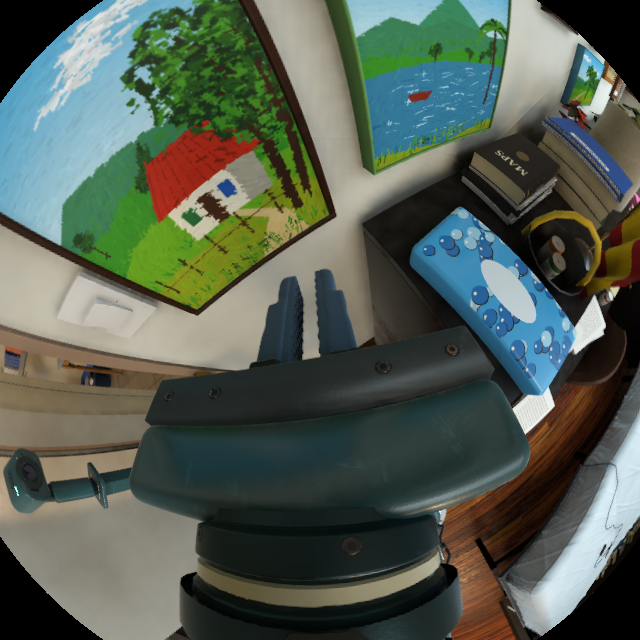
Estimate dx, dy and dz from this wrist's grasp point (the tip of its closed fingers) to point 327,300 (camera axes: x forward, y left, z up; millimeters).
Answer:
(-38, -11, -13)

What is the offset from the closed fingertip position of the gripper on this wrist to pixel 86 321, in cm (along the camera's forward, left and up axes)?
(1.7, 25.5, -2.4)

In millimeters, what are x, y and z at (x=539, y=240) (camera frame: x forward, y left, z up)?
(238, -350, 127)

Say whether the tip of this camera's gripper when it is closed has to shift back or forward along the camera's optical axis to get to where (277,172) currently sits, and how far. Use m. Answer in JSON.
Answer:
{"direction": "forward", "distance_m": 0.028}

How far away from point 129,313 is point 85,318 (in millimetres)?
59

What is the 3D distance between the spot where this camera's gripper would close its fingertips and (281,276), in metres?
0.223

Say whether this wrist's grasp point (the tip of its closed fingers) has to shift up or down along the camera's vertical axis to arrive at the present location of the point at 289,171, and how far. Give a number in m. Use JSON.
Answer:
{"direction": "up", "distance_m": 0.115}

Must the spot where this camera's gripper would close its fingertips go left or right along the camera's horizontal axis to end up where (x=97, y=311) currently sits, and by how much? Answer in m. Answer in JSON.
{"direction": "left", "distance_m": 0.237}

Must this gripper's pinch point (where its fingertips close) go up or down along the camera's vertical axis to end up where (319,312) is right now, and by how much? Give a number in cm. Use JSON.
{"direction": "down", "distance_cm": 1.9}

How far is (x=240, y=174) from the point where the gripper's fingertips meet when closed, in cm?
11.7

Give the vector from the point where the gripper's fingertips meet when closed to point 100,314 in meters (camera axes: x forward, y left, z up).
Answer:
(0.029, 0.240, -0.016)

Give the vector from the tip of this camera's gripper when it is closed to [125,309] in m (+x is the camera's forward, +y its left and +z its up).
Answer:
(0.055, 0.221, -0.010)

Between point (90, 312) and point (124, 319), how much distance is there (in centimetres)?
5.2

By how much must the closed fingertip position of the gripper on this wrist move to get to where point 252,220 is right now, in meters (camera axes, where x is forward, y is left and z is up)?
(0.062, 0.061, 0.078)

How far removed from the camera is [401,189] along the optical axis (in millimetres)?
314

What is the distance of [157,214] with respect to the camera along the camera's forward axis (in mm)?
145

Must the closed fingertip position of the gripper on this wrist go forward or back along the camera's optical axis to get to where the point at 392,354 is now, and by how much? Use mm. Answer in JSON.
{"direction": "back", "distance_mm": 89}

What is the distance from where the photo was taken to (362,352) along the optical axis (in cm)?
6.5

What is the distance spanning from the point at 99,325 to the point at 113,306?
0.039m

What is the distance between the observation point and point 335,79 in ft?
0.415
